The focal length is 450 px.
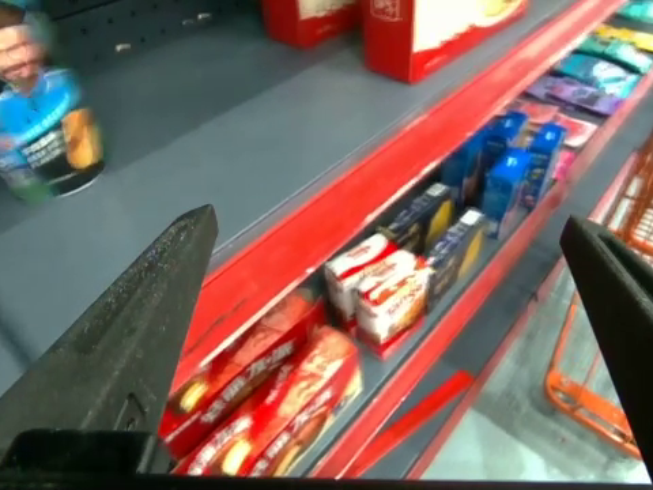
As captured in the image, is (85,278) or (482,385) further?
(482,385)

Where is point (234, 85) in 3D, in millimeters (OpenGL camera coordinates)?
(-79, 137, -394)

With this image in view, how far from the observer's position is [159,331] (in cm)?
9.2

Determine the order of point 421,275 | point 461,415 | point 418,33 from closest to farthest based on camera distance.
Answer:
point 418,33, point 421,275, point 461,415

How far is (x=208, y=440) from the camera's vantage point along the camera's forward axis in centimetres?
48.8

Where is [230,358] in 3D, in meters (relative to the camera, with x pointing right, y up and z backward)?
(-0.114, -0.136, -0.542)

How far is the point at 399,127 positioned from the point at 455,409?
81.7 centimetres

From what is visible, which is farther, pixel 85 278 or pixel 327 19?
pixel 327 19

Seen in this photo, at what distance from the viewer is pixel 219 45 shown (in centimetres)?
45.0

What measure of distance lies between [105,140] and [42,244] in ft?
0.34

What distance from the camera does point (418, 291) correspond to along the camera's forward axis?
0.61 metres

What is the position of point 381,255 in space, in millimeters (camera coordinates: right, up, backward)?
(74, -14, -606)

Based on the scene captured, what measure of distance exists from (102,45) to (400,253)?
404 millimetres

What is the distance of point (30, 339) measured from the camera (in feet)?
0.75

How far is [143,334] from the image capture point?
0.278 ft

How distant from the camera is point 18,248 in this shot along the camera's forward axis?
0.28 meters

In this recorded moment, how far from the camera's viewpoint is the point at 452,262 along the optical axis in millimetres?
661

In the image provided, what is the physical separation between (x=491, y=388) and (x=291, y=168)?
982 millimetres

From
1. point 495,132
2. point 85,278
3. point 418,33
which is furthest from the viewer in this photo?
point 495,132

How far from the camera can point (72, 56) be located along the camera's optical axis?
0.41 metres

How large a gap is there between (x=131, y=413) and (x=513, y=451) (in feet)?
3.62

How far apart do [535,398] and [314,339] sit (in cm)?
77.7

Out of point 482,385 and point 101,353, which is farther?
point 482,385
